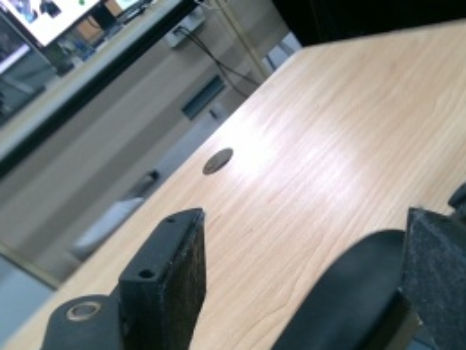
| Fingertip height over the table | 13.4 centimeters |
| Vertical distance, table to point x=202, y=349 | 0.0 centimeters |
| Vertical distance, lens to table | 20.6 centimeters |
